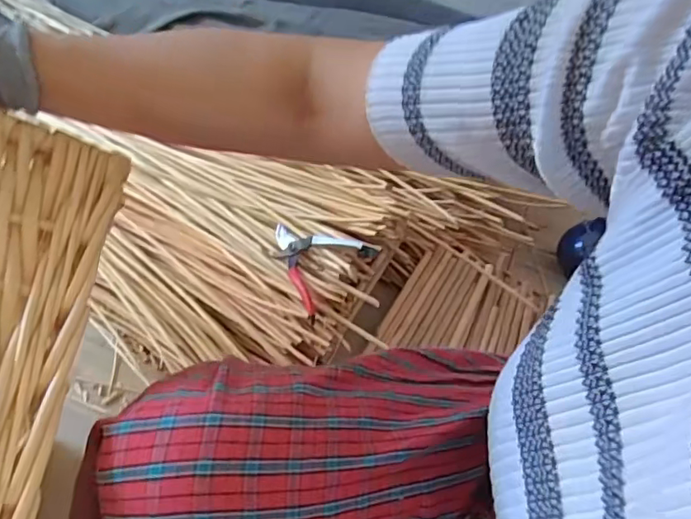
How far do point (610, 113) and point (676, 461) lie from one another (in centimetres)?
14.5

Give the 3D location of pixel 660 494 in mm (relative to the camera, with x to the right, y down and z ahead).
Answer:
(115, 86, 208)

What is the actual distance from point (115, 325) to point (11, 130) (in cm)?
61.0

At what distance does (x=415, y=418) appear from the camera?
375 mm

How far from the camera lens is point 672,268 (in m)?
0.23

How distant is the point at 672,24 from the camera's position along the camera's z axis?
0.22 meters

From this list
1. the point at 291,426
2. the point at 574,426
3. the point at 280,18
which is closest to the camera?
the point at 574,426

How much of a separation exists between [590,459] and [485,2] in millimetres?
1508

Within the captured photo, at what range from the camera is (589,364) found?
0.850 ft

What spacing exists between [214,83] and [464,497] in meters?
0.32

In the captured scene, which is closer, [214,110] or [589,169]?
[589,169]

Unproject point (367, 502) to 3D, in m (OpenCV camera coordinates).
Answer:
(0.013, 0.145, 0.329)

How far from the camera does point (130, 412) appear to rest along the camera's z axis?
0.999 ft

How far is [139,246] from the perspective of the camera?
3.061 feet

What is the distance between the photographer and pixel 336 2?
147.3cm

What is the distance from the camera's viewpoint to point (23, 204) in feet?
1.15

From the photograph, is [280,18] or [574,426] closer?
[574,426]

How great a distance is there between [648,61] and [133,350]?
0.87 metres

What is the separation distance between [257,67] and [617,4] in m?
0.20

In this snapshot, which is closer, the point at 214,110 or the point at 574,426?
the point at 574,426

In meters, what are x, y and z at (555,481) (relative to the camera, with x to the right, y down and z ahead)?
(0.098, 0.104, 0.262)

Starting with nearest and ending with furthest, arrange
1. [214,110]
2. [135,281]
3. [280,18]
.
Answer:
[214,110]
[135,281]
[280,18]

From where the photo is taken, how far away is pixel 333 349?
0.89 metres
